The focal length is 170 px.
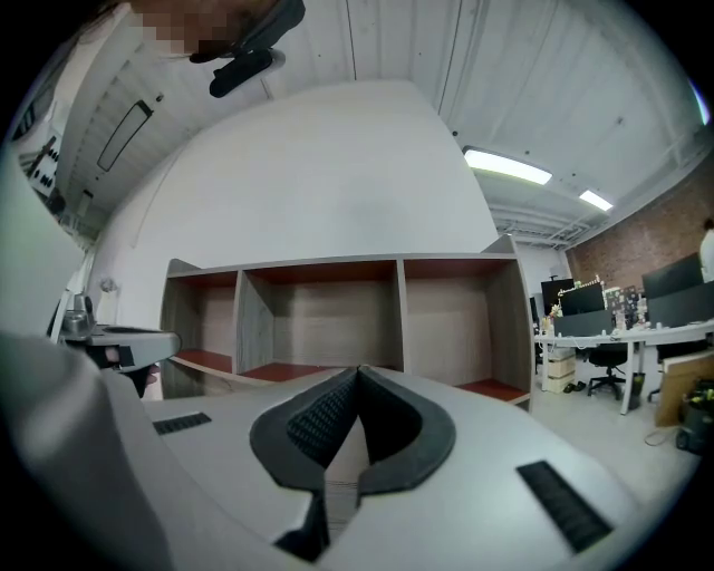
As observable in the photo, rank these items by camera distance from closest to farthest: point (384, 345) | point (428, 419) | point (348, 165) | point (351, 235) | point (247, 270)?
1. point (428, 419)
2. point (247, 270)
3. point (384, 345)
4. point (351, 235)
5. point (348, 165)

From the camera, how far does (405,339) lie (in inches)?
9.75

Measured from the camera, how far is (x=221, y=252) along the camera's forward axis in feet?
1.532

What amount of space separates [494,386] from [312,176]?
79.7cm

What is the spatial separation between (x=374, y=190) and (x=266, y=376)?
22.08 inches

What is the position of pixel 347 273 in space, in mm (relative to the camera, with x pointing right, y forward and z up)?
(-22, 351, 23)

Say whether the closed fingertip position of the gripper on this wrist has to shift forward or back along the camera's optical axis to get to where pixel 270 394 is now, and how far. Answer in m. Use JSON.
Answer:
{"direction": "back", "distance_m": 0.041}

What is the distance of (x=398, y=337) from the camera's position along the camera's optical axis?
0.931 feet

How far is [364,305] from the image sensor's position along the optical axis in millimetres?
402

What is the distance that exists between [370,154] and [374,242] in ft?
1.254

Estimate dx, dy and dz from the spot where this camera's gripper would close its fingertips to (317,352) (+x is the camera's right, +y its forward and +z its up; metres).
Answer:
(-0.090, 0.274, -0.110)

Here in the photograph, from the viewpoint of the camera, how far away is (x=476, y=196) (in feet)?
1.526

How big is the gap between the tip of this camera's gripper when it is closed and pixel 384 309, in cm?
29.7

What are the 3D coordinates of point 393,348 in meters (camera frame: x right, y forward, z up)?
(0.077, 0.356, -0.141)

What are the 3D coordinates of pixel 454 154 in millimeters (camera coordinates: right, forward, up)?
(388, 525, 525)

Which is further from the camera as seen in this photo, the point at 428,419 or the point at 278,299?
the point at 278,299

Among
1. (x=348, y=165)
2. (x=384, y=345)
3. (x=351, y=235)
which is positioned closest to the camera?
(x=384, y=345)

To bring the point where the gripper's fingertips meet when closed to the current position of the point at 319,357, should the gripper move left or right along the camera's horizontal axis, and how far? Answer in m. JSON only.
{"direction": "left", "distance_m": 0.085}

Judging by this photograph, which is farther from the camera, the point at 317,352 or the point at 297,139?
the point at 297,139

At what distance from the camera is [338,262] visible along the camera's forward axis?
0.286m

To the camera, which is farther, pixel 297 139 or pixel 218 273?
pixel 297 139

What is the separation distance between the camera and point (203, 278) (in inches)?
13.31

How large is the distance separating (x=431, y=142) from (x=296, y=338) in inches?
34.38

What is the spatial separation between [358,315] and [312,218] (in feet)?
1.019

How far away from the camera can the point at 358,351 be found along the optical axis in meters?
0.376

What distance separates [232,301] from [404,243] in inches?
20.17

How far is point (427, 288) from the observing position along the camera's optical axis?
0.395 meters
